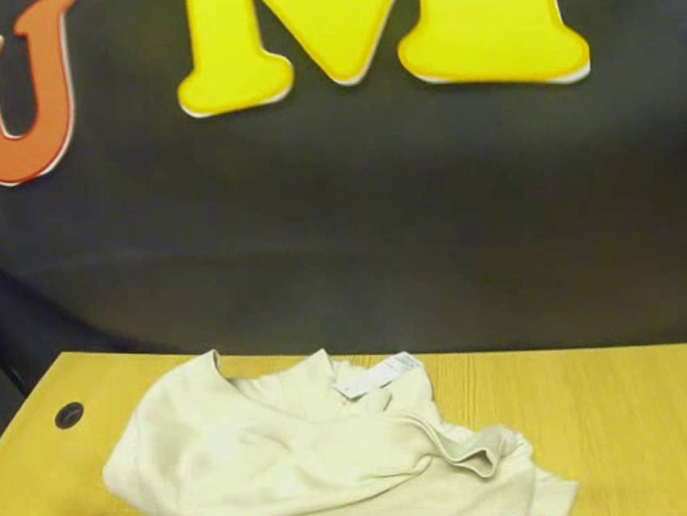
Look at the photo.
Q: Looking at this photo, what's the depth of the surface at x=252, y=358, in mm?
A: 663 mm
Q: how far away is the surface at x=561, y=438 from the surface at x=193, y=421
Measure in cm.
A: 42.7 cm
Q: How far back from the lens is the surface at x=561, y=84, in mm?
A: 346 mm
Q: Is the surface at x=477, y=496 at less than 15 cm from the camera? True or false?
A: False
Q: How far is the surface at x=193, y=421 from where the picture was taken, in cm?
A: 43.9 cm
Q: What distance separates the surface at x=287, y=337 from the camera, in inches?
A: 24.9 in
